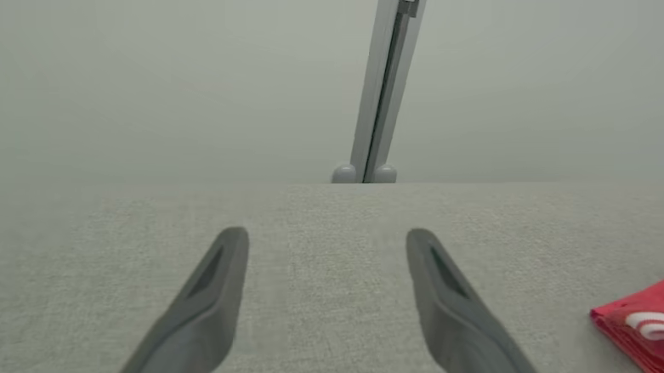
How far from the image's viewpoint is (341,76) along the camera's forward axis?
1.962 ft

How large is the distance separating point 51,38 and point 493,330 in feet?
1.938

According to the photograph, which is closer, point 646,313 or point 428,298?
point 428,298

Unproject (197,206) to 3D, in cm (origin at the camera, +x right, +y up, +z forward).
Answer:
(-9.9, -1.5, 30.8)

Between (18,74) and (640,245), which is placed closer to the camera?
(640,245)

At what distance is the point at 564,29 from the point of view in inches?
25.06

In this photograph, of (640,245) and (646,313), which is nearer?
(646,313)

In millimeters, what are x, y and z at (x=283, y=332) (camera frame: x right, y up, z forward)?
(-24, -72, 200)

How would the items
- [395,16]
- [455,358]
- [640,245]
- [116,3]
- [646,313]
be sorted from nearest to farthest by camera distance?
[455,358] → [646,313] → [640,245] → [116,3] → [395,16]

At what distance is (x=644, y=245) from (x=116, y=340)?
1.228ft

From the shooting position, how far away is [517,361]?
67 mm

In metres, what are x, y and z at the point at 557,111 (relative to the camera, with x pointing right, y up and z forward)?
(0.387, 0.128, 0.711)

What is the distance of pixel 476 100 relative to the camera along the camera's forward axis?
0.668m

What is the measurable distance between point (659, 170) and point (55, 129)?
1.086 meters

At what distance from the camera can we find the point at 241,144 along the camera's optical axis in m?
0.616

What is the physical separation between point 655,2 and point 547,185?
18.31 inches

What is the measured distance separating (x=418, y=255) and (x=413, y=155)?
2.021ft

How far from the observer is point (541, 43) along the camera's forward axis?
0.640 metres

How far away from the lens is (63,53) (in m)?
0.507

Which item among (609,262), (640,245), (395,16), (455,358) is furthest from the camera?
(395,16)

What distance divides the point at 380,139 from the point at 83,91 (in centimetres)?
41.7

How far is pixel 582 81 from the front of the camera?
691mm

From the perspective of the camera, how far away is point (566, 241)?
0.309 metres
